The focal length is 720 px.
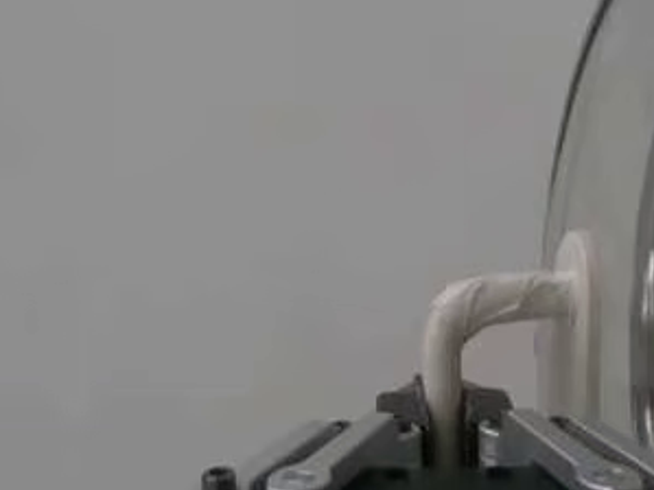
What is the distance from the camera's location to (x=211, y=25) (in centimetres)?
56.3

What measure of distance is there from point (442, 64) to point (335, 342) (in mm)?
229

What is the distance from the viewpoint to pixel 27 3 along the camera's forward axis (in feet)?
1.872

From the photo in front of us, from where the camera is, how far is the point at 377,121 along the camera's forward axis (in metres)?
0.553

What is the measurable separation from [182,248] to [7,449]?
18.9 cm

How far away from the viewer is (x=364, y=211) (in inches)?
21.54

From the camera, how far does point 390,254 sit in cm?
54.4

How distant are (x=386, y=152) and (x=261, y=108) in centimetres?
10.1

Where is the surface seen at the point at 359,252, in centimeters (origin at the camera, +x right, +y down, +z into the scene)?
(2.6, 0.5, 54.5)

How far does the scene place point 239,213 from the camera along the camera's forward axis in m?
0.551

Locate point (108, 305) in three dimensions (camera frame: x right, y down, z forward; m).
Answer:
(-0.159, 0.044, 0.549)

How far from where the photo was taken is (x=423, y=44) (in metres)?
0.556

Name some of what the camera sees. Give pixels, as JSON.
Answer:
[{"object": "round clear glass cover", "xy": [624, 197]}]

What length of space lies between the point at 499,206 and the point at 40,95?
0.359 meters

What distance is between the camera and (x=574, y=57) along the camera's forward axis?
551 millimetres
